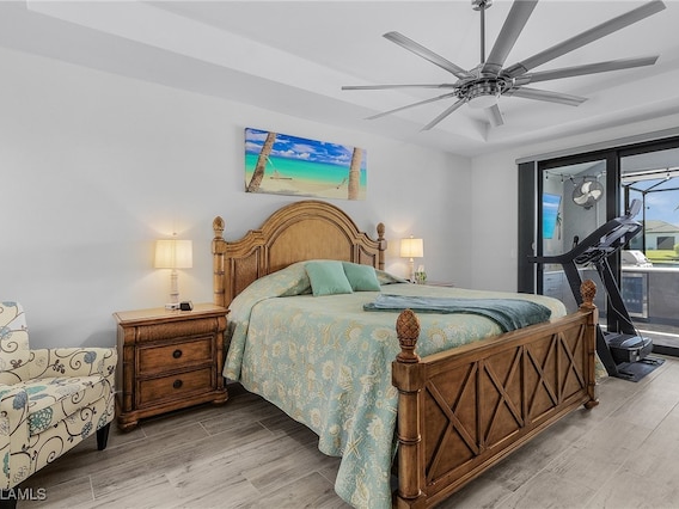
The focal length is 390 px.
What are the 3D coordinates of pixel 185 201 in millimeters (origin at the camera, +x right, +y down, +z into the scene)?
(-1364, -473, 3509)

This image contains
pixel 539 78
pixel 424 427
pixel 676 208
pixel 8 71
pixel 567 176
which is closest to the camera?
pixel 424 427

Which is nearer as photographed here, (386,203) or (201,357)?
(201,357)

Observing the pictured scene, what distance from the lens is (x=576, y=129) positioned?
465 cm

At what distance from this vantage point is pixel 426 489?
1750 mm

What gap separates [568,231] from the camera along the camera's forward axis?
209 inches

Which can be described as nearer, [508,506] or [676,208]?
[508,506]

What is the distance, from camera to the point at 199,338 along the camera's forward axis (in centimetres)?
302

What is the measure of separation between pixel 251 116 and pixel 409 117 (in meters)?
1.71

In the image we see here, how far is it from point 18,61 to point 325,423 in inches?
128

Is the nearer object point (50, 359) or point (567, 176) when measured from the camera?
point (50, 359)

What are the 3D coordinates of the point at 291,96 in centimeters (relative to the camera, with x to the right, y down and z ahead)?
(-44, -146, 362)

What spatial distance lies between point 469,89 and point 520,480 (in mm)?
2324

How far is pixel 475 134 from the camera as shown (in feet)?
16.7

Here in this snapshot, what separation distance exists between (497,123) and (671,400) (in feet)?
8.81

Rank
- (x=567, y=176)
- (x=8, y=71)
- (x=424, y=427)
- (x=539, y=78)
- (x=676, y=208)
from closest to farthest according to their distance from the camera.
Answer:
1. (x=424, y=427)
2. (x=539, y=78)
3. (x=8, y=71)
4. (x=676, y=208)
5. (x=567, y=176)

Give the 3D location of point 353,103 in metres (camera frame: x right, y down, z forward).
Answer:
(0.14, -1.48, 3.82)

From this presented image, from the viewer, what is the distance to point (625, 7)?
2708 millimetres

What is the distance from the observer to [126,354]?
8.88 feet

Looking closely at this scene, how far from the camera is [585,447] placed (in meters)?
2.41

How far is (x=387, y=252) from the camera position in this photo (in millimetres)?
4997

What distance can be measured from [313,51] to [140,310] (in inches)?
103

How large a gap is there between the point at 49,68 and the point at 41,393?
2.35 metres
